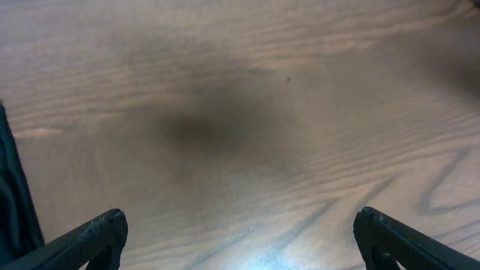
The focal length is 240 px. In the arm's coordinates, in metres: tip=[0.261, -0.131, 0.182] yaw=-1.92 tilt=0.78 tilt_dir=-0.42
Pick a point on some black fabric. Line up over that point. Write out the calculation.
Black fabric: pixel (20, 232)
Going straight down, the gripper lands at: (229, 218)
Offset right in the image ≈ -0.207 m
Offset up in the image ≈ -0.016 m
Image right, in the arm's axes = (cos(yaw), sin(yaw)) = (cos(-1.92), sin(-1.92)) = (-0.342, -0.940)
Image up, in the arm's axes = (-sin(yaw), cos(yaw)) = (0.940, -0.342)
Move = offset right × image right + offset up × image up = -0.207 × (-0.342, -0.940) + (-0.016) × (0.940, -0.342) = (0.056, 0.200) m
Goal = tip + move = (0.261, -0.131) + (0.056, 0.200) = (0.317, 0.069) m
Distance to move = √(0.056² + 0.200²) = 0.208 m
Already lined up (within 0.02 m)? 0.208 ≥ 0.02, so no
